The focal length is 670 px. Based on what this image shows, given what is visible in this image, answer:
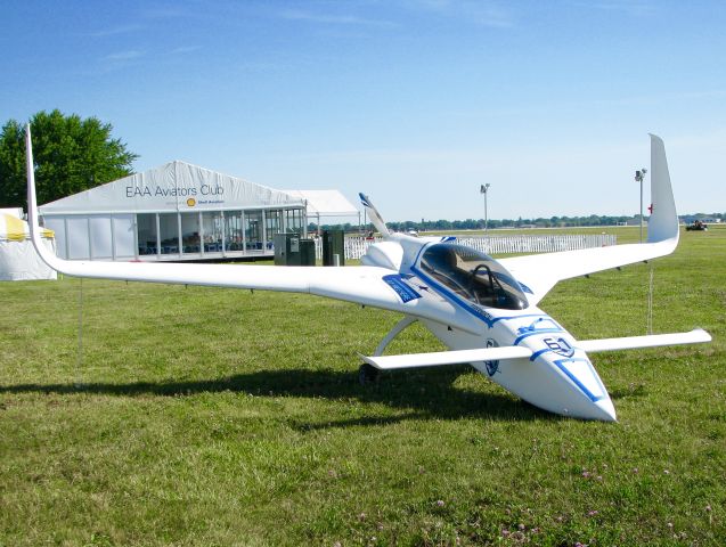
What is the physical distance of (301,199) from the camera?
3384cm

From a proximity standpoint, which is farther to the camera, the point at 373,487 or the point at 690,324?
the point at 690,324

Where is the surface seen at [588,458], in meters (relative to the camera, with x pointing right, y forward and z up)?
(1.93, 5.70, -1.59)

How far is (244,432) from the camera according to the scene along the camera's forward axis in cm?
695

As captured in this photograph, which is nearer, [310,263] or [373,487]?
[373,487]

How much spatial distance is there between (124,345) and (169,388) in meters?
3.62

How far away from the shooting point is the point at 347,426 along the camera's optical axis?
6961 millimetres

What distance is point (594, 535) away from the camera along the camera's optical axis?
4383 mm

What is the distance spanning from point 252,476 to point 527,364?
3.04 metres

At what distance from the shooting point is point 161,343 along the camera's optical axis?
12.4 m

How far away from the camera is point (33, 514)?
4949mm

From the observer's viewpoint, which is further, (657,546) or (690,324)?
(690,324)

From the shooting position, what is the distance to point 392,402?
796cm

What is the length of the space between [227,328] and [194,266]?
4678 millimetres

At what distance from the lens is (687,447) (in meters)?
6.02

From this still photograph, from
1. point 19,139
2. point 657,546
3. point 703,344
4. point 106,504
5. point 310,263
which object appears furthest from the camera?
point 19,139

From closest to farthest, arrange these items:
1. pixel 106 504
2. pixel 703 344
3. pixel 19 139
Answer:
pixel 106 504 < pixel 703 344 < pixel 19 139

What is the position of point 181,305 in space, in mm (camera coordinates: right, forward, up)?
(-4746, 17422, -851)

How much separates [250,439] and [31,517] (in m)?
2.23

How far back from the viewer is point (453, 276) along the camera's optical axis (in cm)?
839

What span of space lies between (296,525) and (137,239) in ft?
99.6

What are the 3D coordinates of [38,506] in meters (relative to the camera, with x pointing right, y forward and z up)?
(-2.48, 5.09, -1.78)

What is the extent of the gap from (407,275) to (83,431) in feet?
14.8
